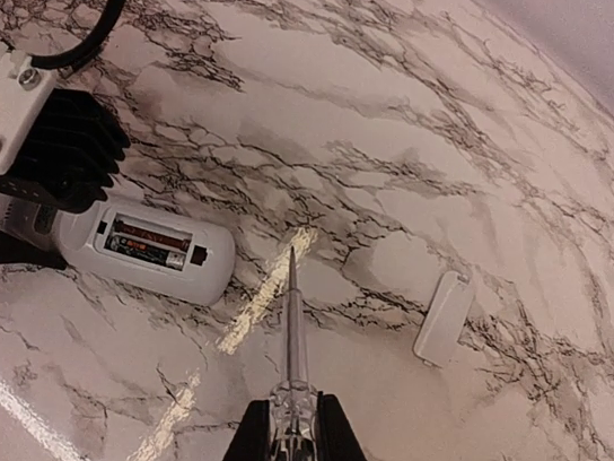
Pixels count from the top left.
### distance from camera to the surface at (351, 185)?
Approx. 25.7 cm.

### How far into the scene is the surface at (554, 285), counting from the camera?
Approx. 27.0 cm.

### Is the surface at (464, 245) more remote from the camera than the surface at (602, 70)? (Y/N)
N.

